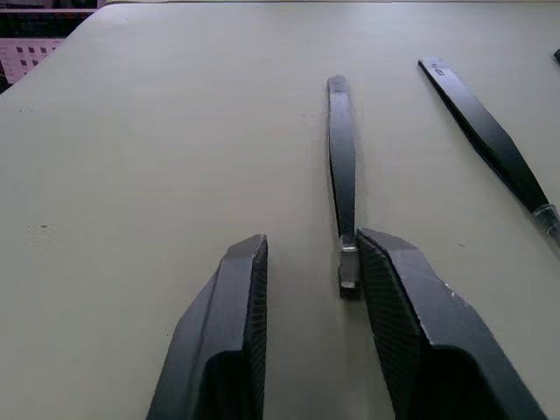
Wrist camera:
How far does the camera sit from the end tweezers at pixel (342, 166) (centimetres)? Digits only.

13

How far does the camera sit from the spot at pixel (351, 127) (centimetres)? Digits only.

15

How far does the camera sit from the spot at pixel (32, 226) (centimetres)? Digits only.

12

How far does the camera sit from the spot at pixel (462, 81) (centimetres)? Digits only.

18

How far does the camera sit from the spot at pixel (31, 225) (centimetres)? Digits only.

12

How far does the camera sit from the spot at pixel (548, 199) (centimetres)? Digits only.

12

